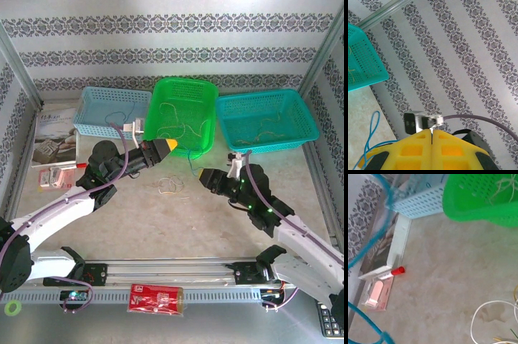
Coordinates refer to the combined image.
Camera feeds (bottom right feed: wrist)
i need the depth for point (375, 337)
It's roughly 56.1 centimetres from the lens.
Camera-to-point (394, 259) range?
I'd say 60.0 centimetres.
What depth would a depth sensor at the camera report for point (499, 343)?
29.4 centimetres.
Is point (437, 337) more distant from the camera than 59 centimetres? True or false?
false
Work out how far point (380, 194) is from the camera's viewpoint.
Point (380, 194) sits about 89.4 centimetres away.
